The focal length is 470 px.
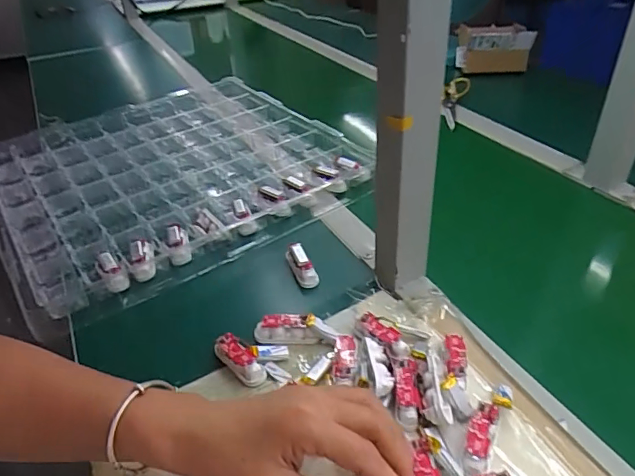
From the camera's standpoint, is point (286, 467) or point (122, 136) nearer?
point (286, 467)

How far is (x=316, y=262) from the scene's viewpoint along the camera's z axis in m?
0.54

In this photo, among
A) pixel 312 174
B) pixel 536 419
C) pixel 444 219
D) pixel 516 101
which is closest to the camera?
pixel 536 419

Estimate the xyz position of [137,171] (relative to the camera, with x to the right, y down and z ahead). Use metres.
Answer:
(-0.259, -0.096, 0.698)

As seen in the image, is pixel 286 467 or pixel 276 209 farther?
pixel 276 209

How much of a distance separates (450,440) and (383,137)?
25.2cm

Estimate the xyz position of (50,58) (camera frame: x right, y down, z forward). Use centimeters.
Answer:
(-68.1, -45.8, 125.0)

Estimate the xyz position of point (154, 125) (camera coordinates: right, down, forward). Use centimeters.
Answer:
(-28.7, -19.9, 85.4)

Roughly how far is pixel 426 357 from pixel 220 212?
335mm

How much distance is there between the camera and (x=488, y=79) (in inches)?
40.63

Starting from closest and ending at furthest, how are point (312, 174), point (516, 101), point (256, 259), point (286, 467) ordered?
point (286, 467) → point (256, 259) → point (312, 174) → point (516, 101)

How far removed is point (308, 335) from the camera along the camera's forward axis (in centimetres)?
44.3

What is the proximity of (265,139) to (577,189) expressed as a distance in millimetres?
490

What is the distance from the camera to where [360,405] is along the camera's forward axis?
0.998 feet

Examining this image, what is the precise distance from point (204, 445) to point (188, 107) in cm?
68.6

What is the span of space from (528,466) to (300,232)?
1.146 ft

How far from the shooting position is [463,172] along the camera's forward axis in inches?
29.91

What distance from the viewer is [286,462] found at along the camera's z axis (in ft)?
0.91

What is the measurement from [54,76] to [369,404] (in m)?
1.31

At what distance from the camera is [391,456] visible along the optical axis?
0.29m

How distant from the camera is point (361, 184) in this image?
645 mm

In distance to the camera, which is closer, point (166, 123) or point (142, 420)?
point (142, 420)

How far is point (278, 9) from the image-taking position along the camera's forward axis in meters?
1.73
